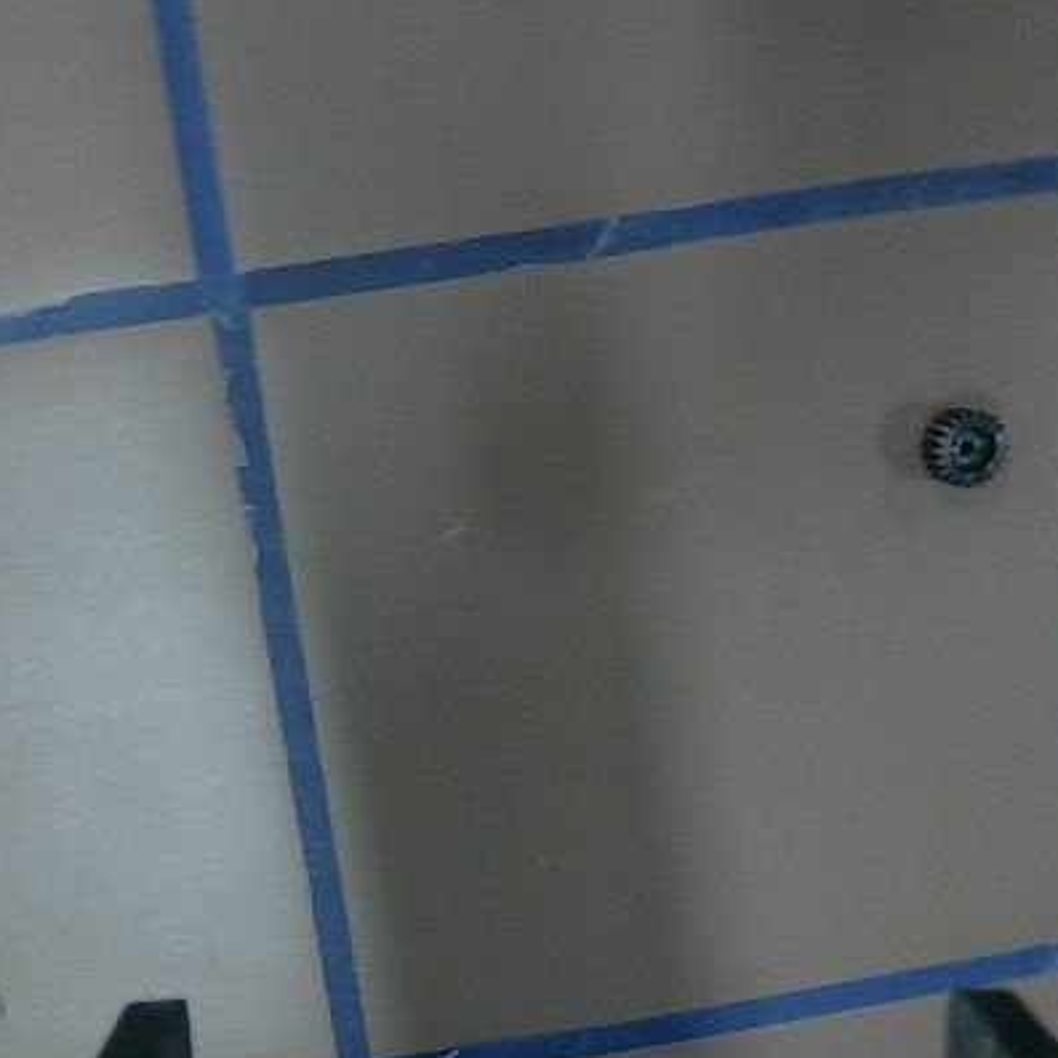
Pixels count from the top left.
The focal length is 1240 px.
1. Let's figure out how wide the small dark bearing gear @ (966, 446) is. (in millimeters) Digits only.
24
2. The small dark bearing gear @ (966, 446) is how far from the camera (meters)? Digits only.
0.350
